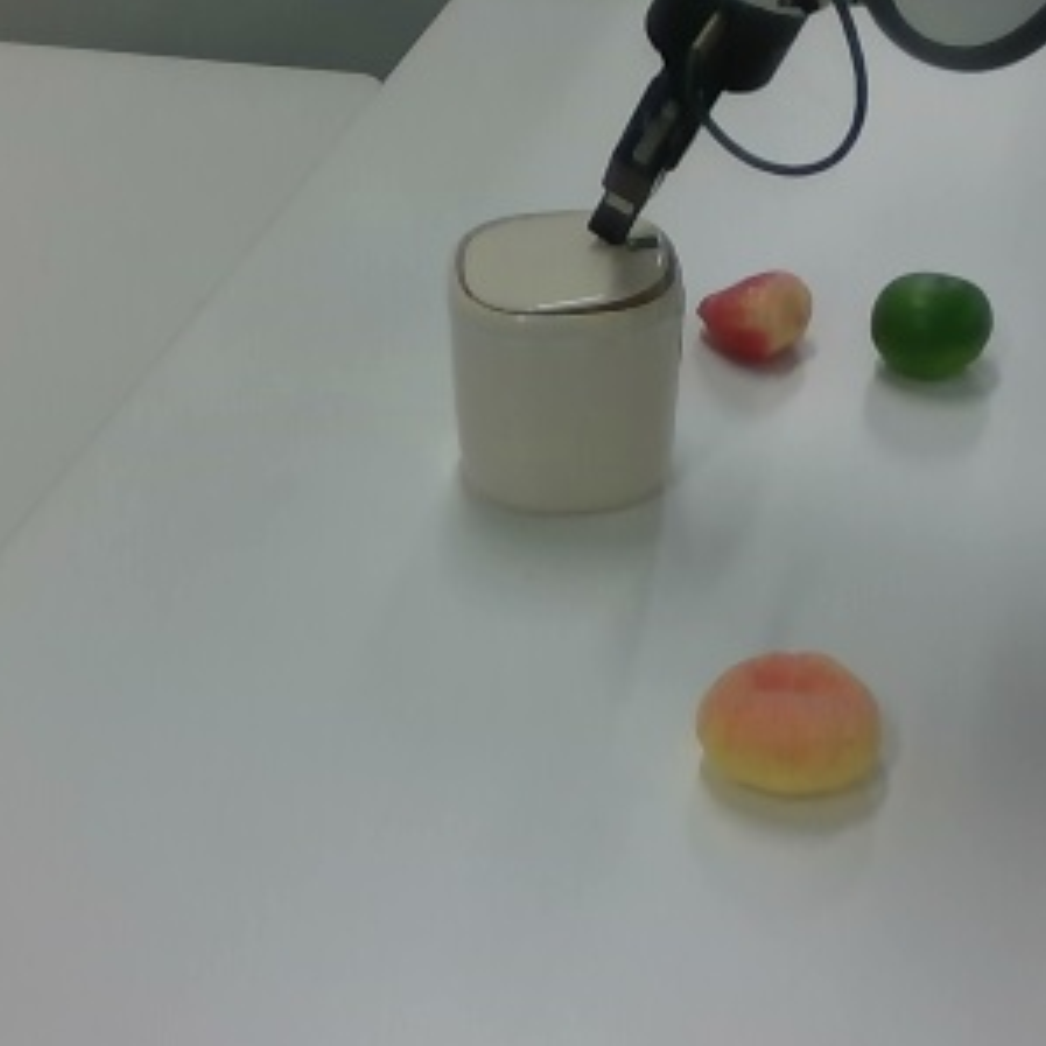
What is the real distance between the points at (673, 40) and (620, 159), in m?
0.066
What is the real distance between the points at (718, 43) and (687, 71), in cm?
2.3
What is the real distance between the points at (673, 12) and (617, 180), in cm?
10.3
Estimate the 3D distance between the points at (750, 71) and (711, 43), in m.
0.027
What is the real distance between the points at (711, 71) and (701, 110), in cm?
3.9
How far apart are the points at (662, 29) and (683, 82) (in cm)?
2.9
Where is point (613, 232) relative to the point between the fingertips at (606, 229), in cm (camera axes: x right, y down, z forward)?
0.2, 0.4, -1.6
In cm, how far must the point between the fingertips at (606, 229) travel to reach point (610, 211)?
2.4
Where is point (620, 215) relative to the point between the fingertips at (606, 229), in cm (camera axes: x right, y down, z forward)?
0.5, -0.4, -2.5
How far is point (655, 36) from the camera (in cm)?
109.8
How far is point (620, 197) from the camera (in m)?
1.184
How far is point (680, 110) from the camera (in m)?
1.105
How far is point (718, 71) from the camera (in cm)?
108.7
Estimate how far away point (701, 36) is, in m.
1.078
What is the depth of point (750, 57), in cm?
108.2
